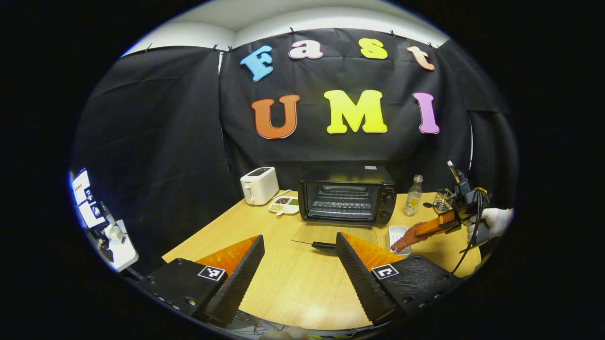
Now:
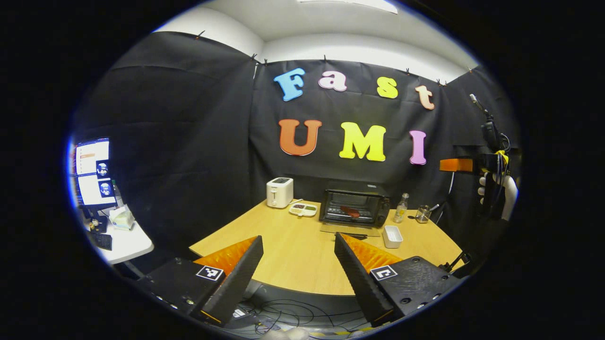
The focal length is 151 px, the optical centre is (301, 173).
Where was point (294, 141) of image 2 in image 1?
[271, 123]
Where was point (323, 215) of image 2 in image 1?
[305, 213]
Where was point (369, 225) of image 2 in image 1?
[369, 224]
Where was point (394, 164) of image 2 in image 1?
[401, 135]
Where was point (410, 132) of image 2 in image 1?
[413, 95]
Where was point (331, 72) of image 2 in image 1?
[302, 42]
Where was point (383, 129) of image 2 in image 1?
[378, 93]
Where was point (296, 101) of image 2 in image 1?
[267, 79]
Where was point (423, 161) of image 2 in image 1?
[436, 130]
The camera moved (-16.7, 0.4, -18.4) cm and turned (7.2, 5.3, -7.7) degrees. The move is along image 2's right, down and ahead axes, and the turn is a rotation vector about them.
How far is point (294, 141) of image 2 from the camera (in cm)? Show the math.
Same point in image 1: (271, 123)
Lens distortion: too large to triangulate
Depth ≈ 106.4 cm
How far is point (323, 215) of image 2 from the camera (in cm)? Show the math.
Same point in image 1: (305, 213)
Lens distortion: too large to triangulate
Depth ≈ 71.5 cm
